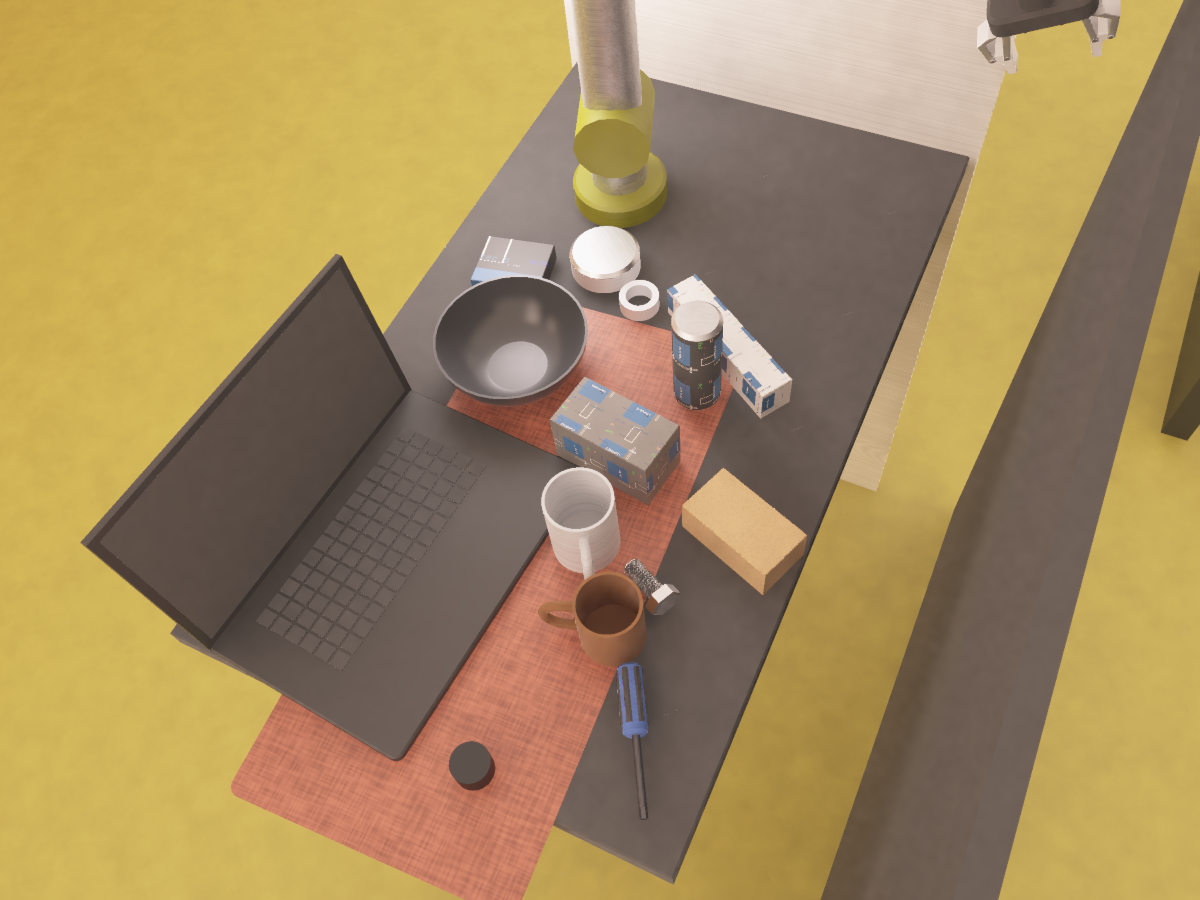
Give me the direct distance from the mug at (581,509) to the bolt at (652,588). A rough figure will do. 122 mm
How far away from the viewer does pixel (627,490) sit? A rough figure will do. 1090 mm
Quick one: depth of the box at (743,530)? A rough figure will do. 1013 mm
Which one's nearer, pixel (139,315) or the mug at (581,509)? The mug at (581,509)
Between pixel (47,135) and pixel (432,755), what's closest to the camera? Pixel (432,755)
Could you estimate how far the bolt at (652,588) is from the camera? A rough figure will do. 1014 mm
